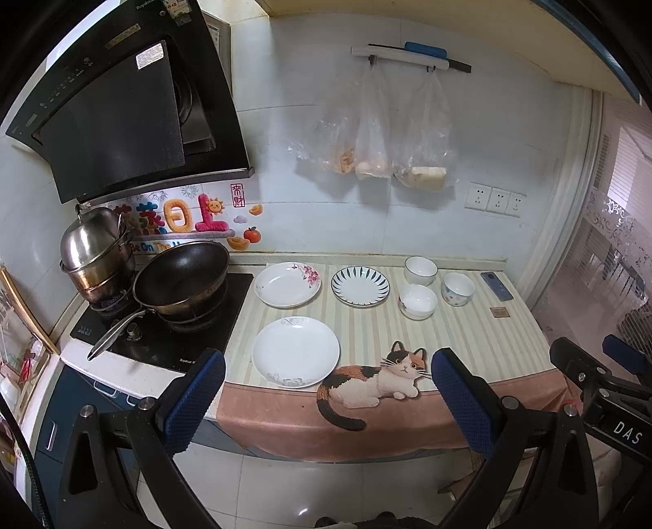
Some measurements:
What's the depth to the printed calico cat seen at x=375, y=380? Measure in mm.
515 mm or so.
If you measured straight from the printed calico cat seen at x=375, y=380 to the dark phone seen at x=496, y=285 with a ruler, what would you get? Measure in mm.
About 594 mm.
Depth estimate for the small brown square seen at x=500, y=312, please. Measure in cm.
Somewhere near 66.3 cm.
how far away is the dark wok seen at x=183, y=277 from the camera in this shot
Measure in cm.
Close to 67.4 cm.
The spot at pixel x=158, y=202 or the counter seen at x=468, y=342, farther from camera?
I'd go with the spot at pixel x=158, y=202.
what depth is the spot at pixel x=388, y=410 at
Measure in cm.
That's 45.7 cm.
